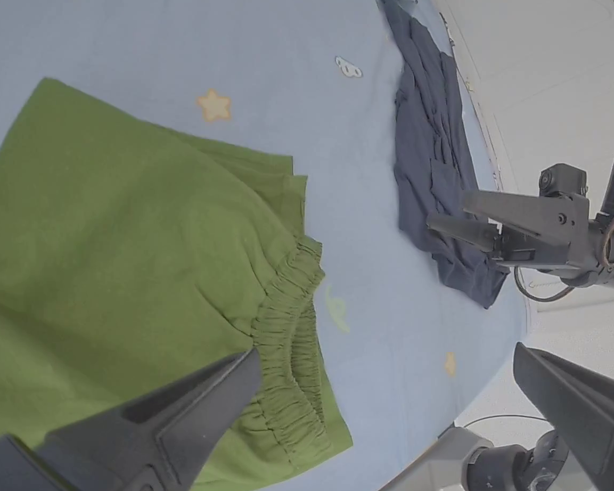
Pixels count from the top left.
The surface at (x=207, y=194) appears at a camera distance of 0.195 m.
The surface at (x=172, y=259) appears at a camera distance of 0.195 m.
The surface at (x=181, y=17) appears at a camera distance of 0.242 m.
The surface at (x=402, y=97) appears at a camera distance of 0.421 m.
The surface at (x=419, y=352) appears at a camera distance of 0.334 m.
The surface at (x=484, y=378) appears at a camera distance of 0.404 m.
